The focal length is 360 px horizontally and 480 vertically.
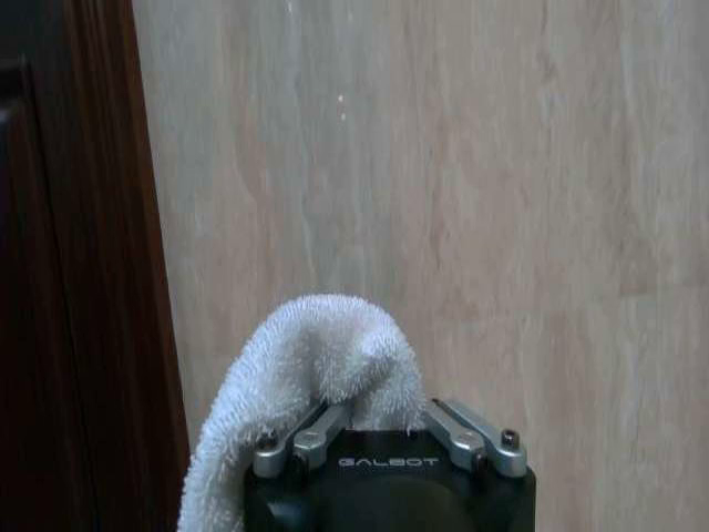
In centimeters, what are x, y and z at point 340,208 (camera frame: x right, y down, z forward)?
(-1.5, -4.1, 33.1)

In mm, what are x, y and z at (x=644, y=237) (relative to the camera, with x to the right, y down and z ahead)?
(261, -20, 324)

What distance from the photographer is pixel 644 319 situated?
329mm

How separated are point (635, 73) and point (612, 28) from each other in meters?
0.036

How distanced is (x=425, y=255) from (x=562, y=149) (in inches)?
5.50

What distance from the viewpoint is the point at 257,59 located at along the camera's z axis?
12.74 inches

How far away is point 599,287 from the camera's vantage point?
328 millimetres

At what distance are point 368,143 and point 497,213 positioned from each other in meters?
0.127

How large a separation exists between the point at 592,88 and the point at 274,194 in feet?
0.959

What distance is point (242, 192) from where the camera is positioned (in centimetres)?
33.1

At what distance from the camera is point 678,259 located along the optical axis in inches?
12.73

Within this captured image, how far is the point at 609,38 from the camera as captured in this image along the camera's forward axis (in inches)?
12.33

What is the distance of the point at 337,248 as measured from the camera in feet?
1.095

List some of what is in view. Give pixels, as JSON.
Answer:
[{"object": "towel", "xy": [316, 367]}]

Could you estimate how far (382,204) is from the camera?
0.329m
